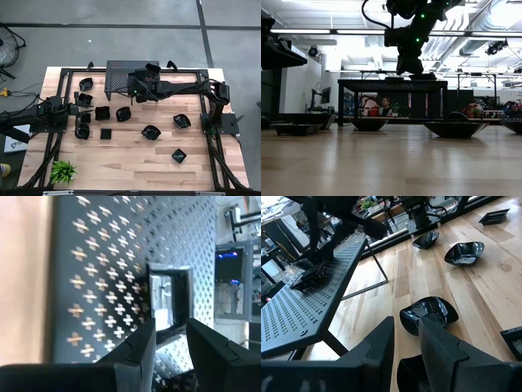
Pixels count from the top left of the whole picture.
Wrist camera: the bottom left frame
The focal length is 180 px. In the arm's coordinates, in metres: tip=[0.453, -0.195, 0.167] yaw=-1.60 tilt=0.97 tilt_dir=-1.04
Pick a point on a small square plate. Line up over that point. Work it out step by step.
Small square plate: pixel (166, 299)
Spot straight below the gripper: (132, 321)
Offset right in the picture ~ 0.033 m
Offset up in the picture ~ 0.018 m
Picture right, in the arm's axes = (cos(yaw), sin(yaw)) = (cos(-1.60), sin(-1.60)) = (-0.029, -1.000)
Picture up, in the arm's axes = (-sin(yaw), cos(yaw)) = (1.000, -0.029)
Move = offset right * picture right + offset up * picture up = 0.033 * (-0.029, -1.000) + 0.018 * (1.000, -0.029) = (0.017, -0.034) m
New position = tip + move = (0.453, -0.195) + (0.017, -0.034) = (0.470, -0.229) m
Length of the move = sqrt(0.017**2 + (-0.034)**2) = 0.038 m
Already lined up (within 0.02 m)? 0.038 >= 0.02, so no
